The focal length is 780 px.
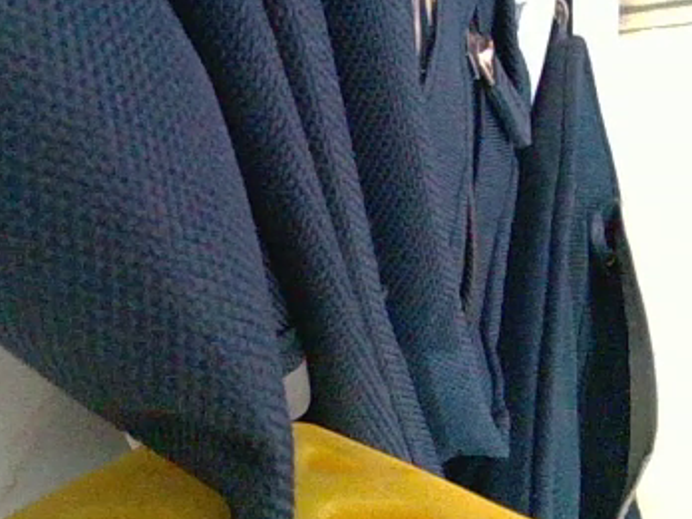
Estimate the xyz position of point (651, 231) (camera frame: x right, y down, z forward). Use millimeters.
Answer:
(253, -25, 690)

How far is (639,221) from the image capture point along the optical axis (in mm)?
695

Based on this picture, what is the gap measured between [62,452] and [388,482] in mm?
111

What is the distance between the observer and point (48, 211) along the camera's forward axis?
5.8 centimetres

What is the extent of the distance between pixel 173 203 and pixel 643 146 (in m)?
0.696

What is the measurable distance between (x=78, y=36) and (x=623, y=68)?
722mm

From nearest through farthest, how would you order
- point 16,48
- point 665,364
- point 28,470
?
point 16,48 < point 28,470 < point 665,364

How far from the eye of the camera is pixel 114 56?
0.199 ft

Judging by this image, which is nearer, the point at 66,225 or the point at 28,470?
the point at 66,225

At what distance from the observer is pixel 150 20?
0.215ft

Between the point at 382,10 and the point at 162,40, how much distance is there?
5.9 cm

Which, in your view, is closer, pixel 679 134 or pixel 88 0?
pixel 88 0

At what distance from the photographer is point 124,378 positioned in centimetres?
6.6

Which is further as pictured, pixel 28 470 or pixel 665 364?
pixel 665 364

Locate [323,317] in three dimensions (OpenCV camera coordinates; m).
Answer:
(-0.003, 0.007, 0.099)

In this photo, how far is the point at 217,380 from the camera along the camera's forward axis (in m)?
0.066

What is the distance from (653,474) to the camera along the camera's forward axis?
0.671 meters

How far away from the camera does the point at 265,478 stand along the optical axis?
67 millimetres

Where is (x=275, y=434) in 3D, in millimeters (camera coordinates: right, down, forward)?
(-6, 15, 69)

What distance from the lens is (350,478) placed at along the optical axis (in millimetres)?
79

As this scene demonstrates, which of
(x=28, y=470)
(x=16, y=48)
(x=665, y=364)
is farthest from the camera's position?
(x=665, y=364)

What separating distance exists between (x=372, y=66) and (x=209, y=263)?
66 millimetres
